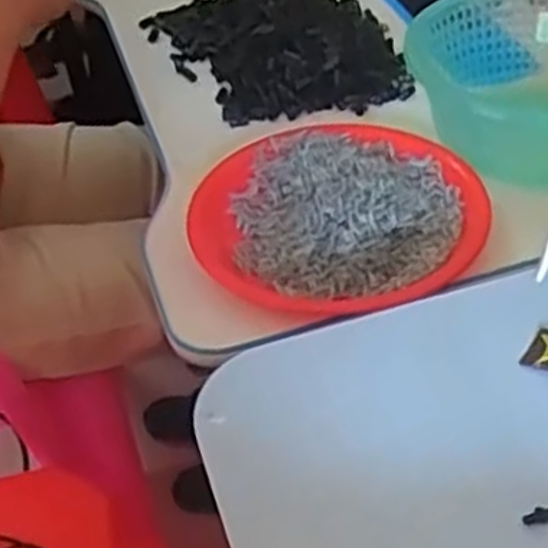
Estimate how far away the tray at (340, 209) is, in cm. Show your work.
Edge pixels: (188, 239), (490, 198)
Real size ≈ 24.1 cm
Apparent size = √((490 - 188)² + (239 - 198)²) = 305 px
Focal length ≈ 900 px
Depth = focal length × real size / apparent size = 900 × 24.1 / 305 = 71.1 cm
